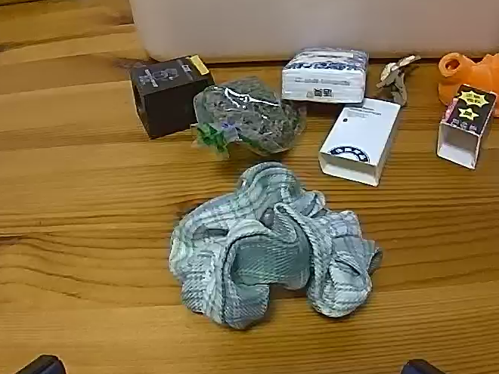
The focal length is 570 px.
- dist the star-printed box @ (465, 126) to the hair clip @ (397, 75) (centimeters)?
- 7.3 cm
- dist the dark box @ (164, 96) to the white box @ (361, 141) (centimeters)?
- 11.3 cm
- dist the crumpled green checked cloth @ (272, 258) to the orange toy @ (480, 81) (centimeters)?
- 20.9 cm
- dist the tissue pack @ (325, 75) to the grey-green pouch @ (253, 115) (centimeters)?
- 5.1 cm
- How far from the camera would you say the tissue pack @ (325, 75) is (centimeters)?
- 30.9 cm
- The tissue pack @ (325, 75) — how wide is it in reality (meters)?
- 0.048 m
